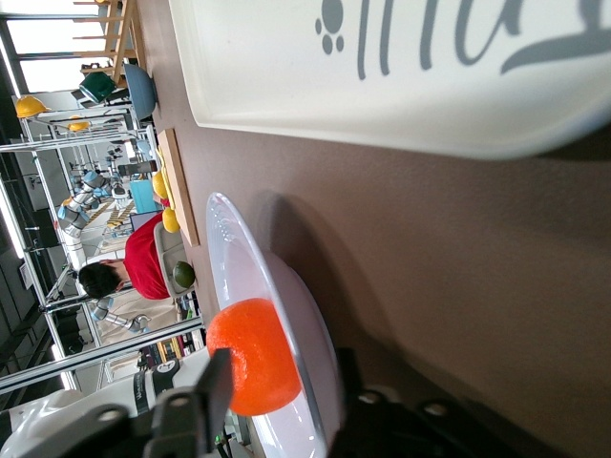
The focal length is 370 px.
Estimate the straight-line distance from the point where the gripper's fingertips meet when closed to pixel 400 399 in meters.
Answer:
0.05

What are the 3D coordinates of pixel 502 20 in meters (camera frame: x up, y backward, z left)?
(0.040, -0.070, -0.038)

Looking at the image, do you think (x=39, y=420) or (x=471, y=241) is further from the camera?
(x=39, y=420)

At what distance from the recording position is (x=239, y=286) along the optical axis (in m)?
0.29

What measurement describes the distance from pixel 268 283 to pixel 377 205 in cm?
5.4

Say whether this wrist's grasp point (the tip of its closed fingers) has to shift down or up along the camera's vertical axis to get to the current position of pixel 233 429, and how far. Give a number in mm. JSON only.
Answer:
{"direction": "down", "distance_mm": 350}

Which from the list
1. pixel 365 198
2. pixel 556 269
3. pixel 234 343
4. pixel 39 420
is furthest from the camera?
pixel 39 420

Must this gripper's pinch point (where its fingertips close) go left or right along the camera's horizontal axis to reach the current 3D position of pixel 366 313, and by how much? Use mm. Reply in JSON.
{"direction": "right", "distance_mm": 35}

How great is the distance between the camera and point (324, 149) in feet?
0.52

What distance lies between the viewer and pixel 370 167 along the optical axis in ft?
0.42

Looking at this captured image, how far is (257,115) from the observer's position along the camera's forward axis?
0.21 metres

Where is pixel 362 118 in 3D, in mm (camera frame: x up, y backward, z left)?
(36, -118, -17)

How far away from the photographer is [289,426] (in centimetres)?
26.3

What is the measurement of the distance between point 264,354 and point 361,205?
105mm

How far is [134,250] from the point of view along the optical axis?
1847 millimetres

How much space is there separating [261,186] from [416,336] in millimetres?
161

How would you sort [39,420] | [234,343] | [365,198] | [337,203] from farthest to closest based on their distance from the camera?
[39,420], [234,343], [337,203], [365,198]

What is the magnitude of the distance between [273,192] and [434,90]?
0.15 m

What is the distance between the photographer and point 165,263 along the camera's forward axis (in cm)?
185.8

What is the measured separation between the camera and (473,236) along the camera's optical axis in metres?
0.09

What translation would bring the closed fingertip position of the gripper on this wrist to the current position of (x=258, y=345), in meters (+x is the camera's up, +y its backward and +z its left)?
(-0.002, -0.035, 0.016)

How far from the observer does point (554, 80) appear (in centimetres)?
6.3

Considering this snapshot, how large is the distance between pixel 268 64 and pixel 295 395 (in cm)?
18.0

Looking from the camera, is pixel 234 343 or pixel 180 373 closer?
pixel 234 343

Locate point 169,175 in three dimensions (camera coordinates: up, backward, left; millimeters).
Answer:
(136, -900, 338)

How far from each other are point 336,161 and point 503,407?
0.10 meters

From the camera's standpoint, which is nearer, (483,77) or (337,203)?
(483,77)
